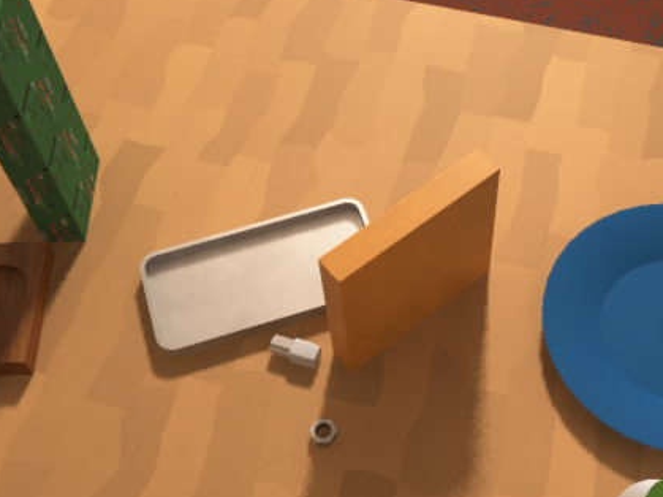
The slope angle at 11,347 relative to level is 0 deg.
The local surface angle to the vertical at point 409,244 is 1 deg.
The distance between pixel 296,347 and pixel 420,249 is 12.2 cm.
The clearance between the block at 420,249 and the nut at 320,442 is 3.9 cm.
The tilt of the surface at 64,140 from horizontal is 90 deg.
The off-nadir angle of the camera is 33 deg.
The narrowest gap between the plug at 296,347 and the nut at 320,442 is 4.0 cm.
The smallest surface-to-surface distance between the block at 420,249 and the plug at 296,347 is 0.8 cm.
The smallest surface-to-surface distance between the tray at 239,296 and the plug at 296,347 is 0.9 cm.
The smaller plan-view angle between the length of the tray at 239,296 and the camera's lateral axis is 16 deg.
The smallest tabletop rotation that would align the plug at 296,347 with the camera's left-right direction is 22 deg.
